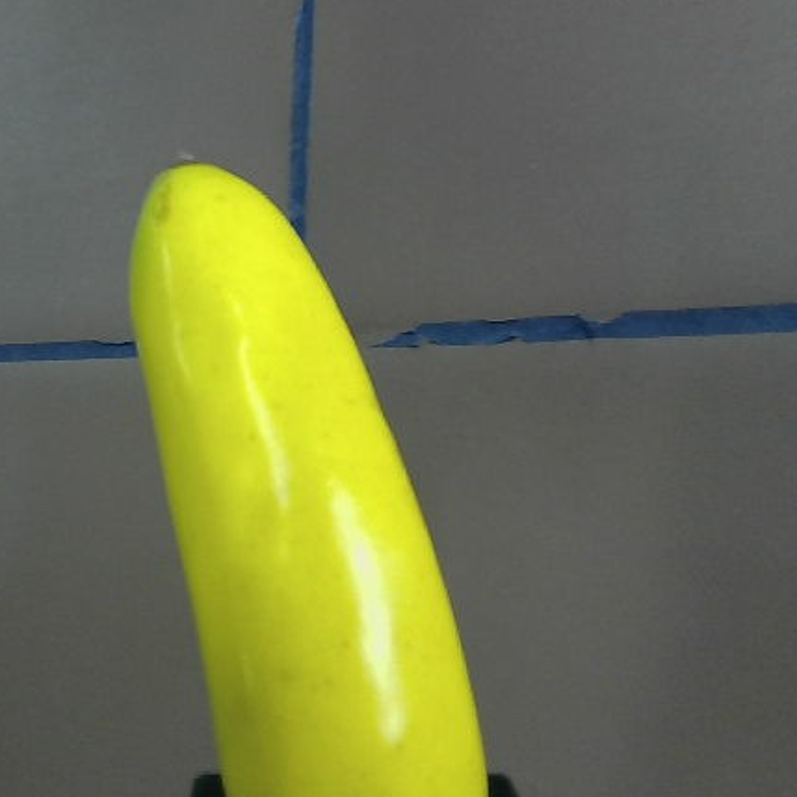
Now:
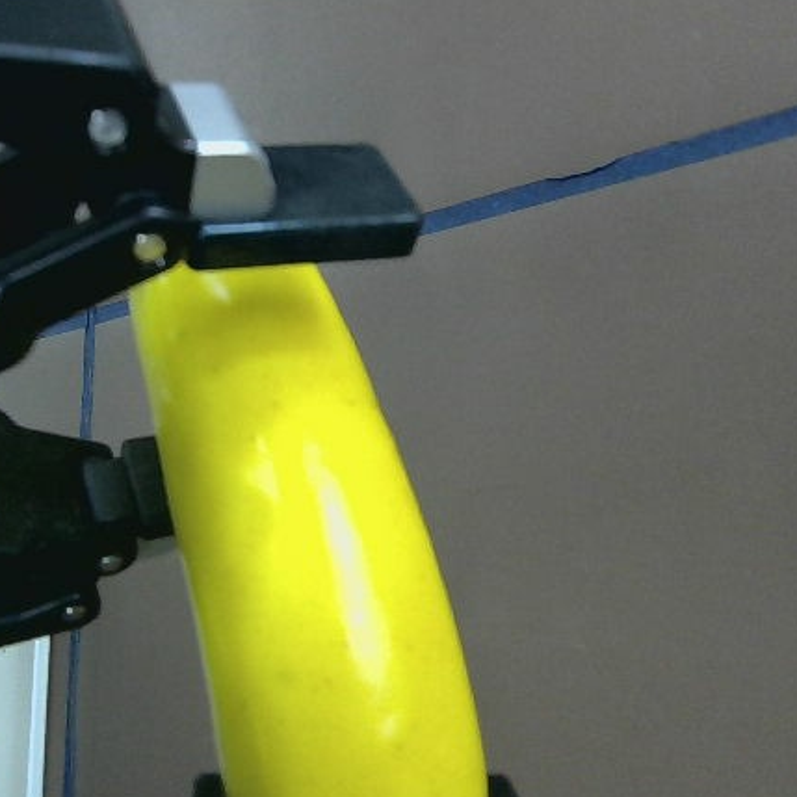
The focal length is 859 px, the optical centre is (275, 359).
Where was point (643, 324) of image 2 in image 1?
[133, 468]
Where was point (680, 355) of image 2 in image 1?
[150, 496]
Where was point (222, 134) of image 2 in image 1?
out of view
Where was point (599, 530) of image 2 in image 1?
[83, 614]
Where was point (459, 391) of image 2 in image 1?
[18, 492]
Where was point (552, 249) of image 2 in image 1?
[92, 397]
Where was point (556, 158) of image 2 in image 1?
[106, 328]
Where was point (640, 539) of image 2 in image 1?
[105, 625]
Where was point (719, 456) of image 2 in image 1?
[157, 573]
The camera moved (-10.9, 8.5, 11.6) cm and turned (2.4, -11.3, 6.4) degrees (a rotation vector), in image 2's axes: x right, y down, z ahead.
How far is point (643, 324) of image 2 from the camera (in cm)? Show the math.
Same point in image 1: (133, 468)
Lens distortion: small
Without the rotation = (133, 468) rotated by (-2.4, 11.3, -6.4) degrees = (318, 509)
Parallax in x = 318 − 643 = -325 px
Pixels from centre = 318 − 275 = 43 px
Depth = (focal length × move right − pixels from centre × move ahead) ÷ parallax = (859 × (-10.9) − 43 × 11.6) ÷ (-325) = (-9363.1 − 498.8) ÷ (-325) = -9861.9 ÷ (-325) = 30.3 cm
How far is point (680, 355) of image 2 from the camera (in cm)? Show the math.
Same point in image 1: (150, 496)
Lens distortion: small
Without the rotation = (150, 496) rotated by (-2.4, 11.3, -6.4) degrees = (338, 536)
Parallax in x = 338 − 680 = -342 px
Pixels from centre = 338 − 275 = 63 px
Depth = (focal length × move right − pixels from centre × move ahead) ÷ parallax = (859 × (-10.9) − 63 × 11.6) ÷ (-342) = (-9363.1 − 730.8) ÷ (-342) = -10093.9 ÷ (-342) = 29.5 cm
